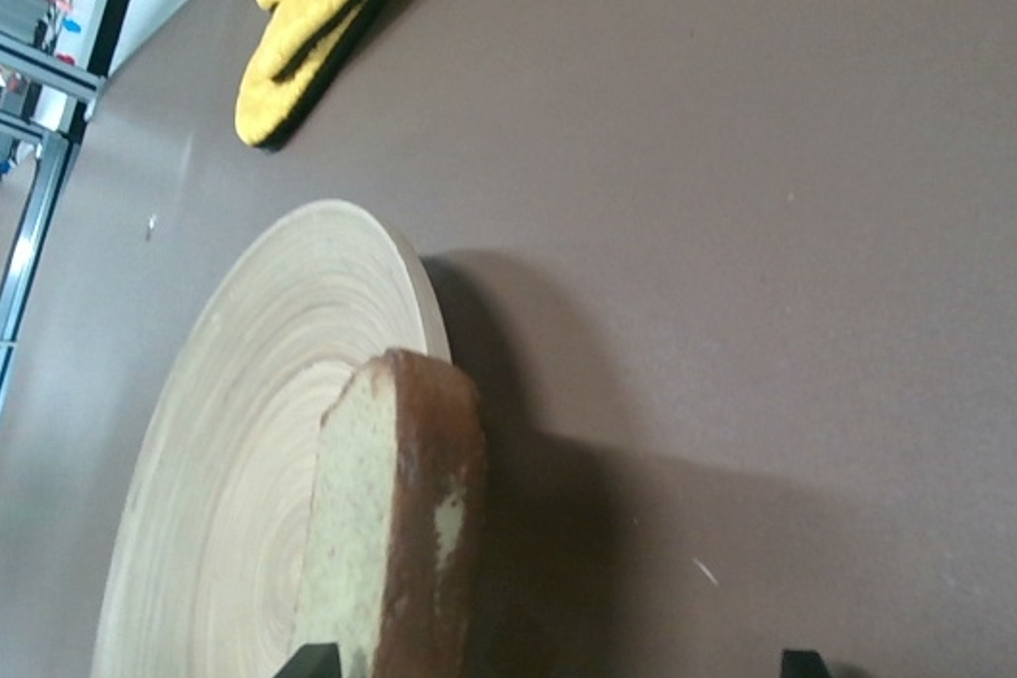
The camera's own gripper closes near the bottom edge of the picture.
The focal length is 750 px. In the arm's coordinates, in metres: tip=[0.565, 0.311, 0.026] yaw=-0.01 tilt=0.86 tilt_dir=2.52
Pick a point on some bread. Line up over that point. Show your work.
Bread: pixel (401, 449)
Where the gripper would land: (666, 673)
Offset right in the image ~ -0.004 m
Offset up in the image ~ 0.045 m
Image right, in the arm's axes = (cos(yaw), sin(yaw)) = (cos(-0.01), sin(-0.01)) = (1.000, -0.010)
Image up, in the arm's axes = (-sin(yaw), cos(yaw)) = (0.010, 1.000)
Move = offset right * image right + offset up * image up = -0.004 * (1.000, -0.010) + 0.045 * (0.010, 1.000) = (-0.004, 0.045) m
Goal = tip + move = (0.565, 0.311) + (-0.004, 0.045) = (0.561, 0.356) m
Length of the move = sqrt((-0.004)**2 + 0.045**2) = 0.045 m
Lined up before the move (within 0.02 m)? 0.045 >= 0.02, so no
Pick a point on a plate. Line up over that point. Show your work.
Plate: pixel (328, 291)
Where the gripper would land: (666, 673)
Offset right in the image ~ -0.145 m
Offset up in the image ~ 0.150 m
Image right, in the arm's axes = (cos(yaw), sin(yaw)) = (cos(-0.01), sin(-0.01)) = (1.000, -0.010)
Image up, in the arm's axes = (-sin(yaw), cos(yaw)) = (0.010, 1.000)
Move = offset right * image right + offset up * image up = -0.145 * (1.000, -0.010) + 0.150 * (0.010, 1.000) = (-0.143, 0.151) m
Goal = tip + move = (0.565, 0.311) + (-0.143, 0.151) = (0.422, 0.462) m
Length of the move = sqrt((-0.143)**2 + 0.151**2) = 0.208 m
Lined up before the move (within 0.02 m)? 0.208 >= 0.02, so no
